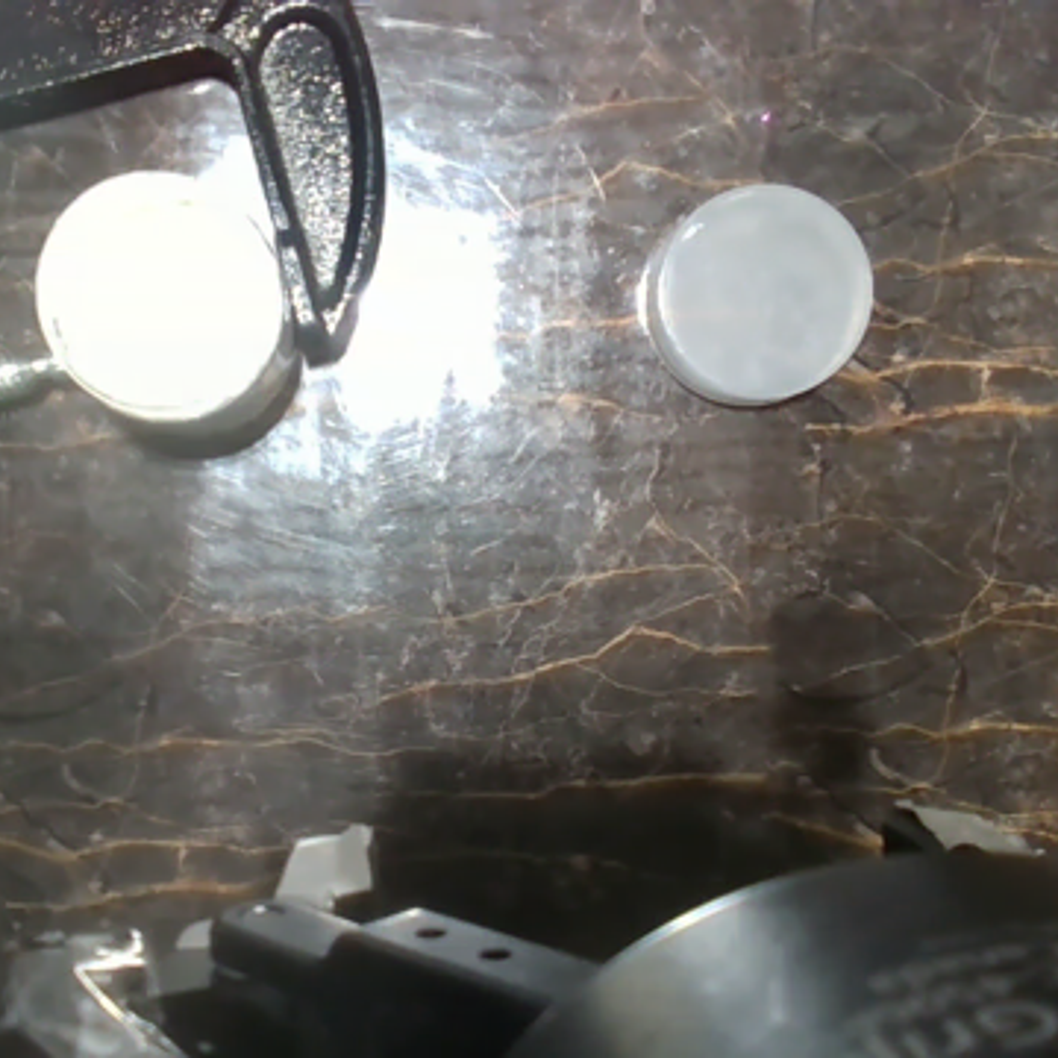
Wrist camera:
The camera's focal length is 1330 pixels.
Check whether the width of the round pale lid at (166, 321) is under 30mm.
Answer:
No
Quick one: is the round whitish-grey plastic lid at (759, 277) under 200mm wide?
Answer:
Yes
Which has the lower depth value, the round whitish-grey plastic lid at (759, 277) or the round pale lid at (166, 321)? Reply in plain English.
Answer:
The round pale lid is closer to the camera.
